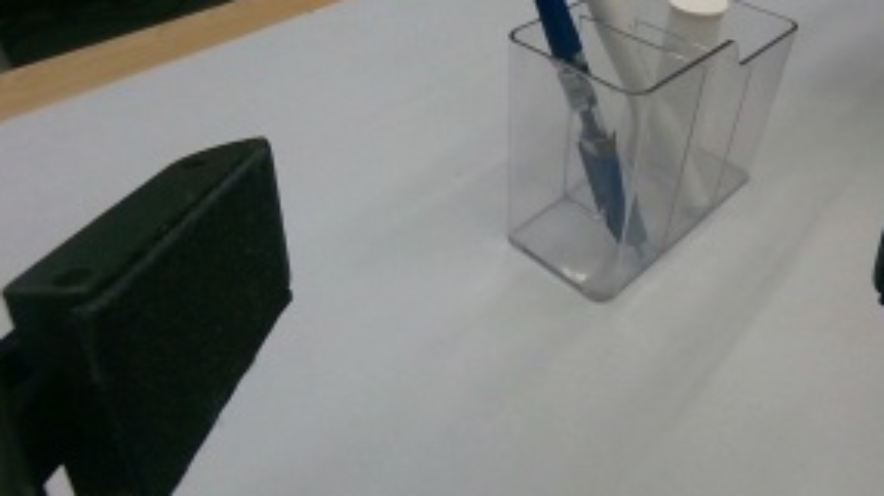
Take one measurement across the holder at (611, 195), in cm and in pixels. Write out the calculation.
True span: about 14.6 cm
Opposite edges: (510, 211), (744, 6)
Span in pixels = sqrt((744 - 510)^2 + (211 - 6)^2) = 311 px
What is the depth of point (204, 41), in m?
0.478
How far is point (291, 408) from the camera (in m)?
0.240
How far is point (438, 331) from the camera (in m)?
0.269
